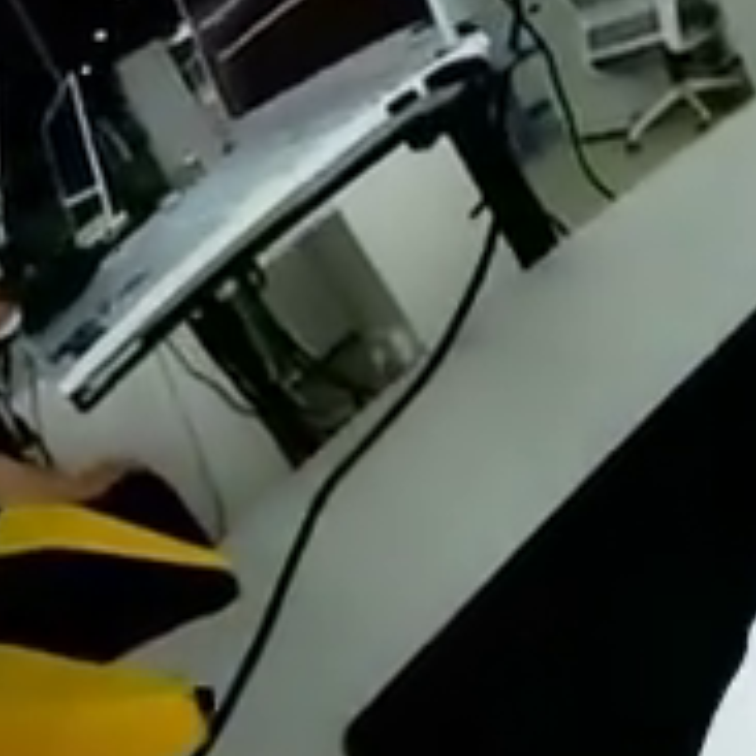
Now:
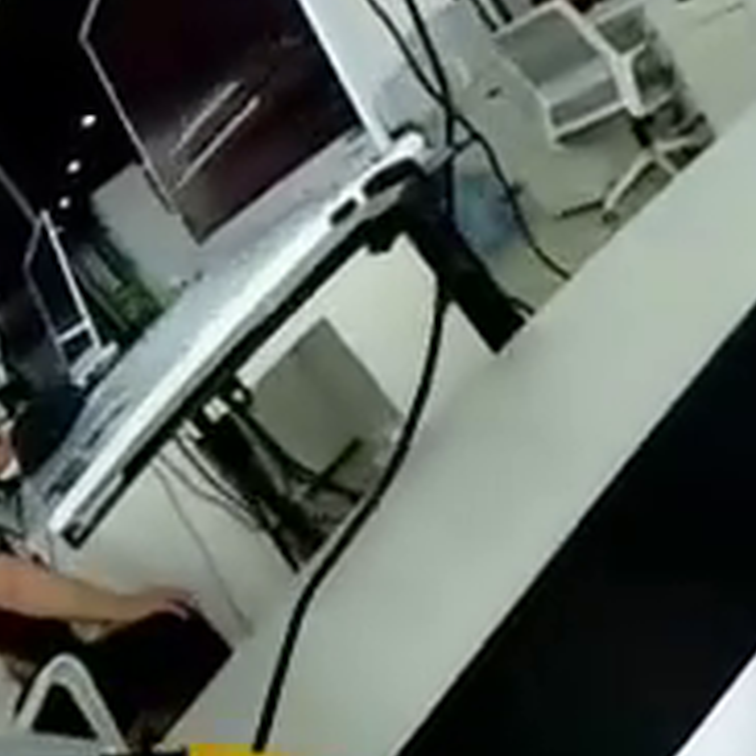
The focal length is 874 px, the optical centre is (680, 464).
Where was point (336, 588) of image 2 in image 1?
[350, 495]
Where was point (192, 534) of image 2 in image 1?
[180, 411]
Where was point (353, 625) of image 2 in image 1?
[357, 523]
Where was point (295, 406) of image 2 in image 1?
[300, 293]
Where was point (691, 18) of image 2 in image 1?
out of view
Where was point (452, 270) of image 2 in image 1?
[493, 178]
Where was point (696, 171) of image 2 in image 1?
[746, 113]
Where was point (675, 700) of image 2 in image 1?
[704, 636]
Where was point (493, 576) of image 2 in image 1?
[513, 489]
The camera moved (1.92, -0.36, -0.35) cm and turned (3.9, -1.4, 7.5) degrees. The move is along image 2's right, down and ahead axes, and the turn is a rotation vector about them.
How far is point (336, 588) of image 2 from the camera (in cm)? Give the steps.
Match in image 1: (350, 495)
Lens distortion: too large to triangulate
Depth ≈ 38.5 cm
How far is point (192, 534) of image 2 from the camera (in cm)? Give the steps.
Match in image 1: (180, 411)
Lens distortion: too large to triangulate
Depth ≈ 151.2 cm
